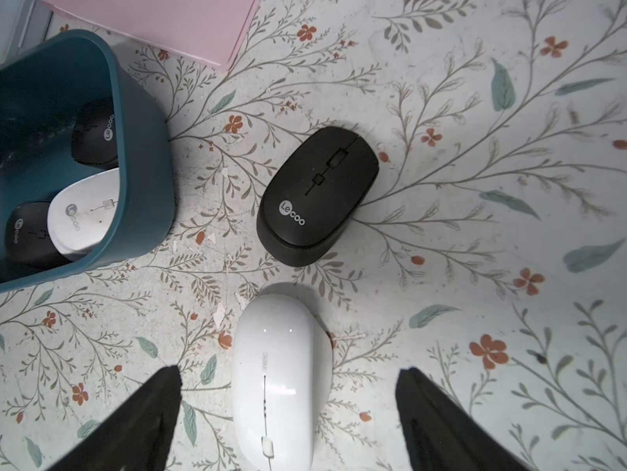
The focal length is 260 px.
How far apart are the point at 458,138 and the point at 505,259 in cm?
7.9

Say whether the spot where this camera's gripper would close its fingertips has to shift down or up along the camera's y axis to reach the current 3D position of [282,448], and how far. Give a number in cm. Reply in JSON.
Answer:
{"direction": "down", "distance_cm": 7.4}

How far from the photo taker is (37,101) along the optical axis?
216 millimetres

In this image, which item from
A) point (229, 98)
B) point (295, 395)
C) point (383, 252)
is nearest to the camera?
point (295, 395)

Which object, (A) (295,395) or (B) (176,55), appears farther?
(B) (176,55)

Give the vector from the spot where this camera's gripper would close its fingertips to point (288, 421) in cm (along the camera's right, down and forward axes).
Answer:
(-0.8, 5.7, 6.7)

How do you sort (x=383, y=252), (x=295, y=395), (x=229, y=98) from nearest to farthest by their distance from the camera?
1. (x=295, y=395)
2. (x=383, y=252)
3. (x=229, y=98)

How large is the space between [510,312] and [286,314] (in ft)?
0.454

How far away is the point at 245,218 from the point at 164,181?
0.069 metres

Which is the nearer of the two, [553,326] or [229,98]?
[553,326]

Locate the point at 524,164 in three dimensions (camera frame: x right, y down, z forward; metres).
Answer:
(0.132, -0.042, 0.179)

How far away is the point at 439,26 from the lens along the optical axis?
0.639 ft

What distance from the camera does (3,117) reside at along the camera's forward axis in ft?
0.717

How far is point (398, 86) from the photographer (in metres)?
0.197

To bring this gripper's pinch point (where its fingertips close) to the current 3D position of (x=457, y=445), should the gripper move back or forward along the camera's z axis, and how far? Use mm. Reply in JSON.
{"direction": "back", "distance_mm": 28}

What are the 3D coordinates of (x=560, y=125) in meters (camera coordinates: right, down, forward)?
(0.152, -0.064, 0.177)

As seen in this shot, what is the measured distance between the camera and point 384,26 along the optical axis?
0.202m

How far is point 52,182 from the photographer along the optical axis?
0.804 ft

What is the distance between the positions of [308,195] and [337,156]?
3.3 cm

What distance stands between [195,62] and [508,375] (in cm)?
32.3

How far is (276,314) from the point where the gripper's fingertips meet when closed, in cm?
8.4

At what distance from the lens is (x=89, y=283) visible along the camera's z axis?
0.231 meters

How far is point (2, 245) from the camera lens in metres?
0.243

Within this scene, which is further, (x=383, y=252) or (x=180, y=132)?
(x=180, y=132)

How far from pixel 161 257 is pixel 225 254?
61 millimetres

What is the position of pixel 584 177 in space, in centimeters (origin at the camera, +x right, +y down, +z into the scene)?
(16.1, -3.2, 17.3)

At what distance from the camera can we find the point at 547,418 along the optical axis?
0.547 ft
